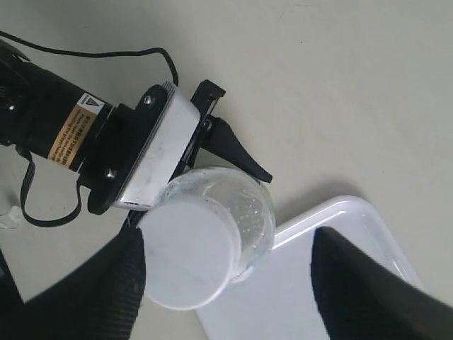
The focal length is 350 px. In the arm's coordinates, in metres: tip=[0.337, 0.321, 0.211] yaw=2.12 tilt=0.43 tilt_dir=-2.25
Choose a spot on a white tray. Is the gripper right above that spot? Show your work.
White tray: pixel (271, 306)
Going straight down, the gripper lands at: (230, 253)
Gap right in the picture ≈ 0.015 m
Gap up in the picture ≈ -0.098 m
Picture right, in the arm's axes = (cos(yaw), sin(yaw)) = (cos(2.12), sin(2.12)) = (-0.522, 0.853)
Picture up, in the arm's axes = (-sin(yaw), cos(yaw)) = (-0.853, -0.522)
Move = gap right × picture right + gap up × picture up = 0.015 × (-0.522, 0.853) + (-0.098) × (-0.853, -0.522) = (0.076, 0.064) m
Goal = tip + move = (0.337, 0.321) + (0.076, 0.064) = (0.413, 0.385) m
Distance to move = √(0.076² + 0.064²) = 0.099 m
Lined up (within 0.02 m)? 0.099 ≥ 0.02, so no
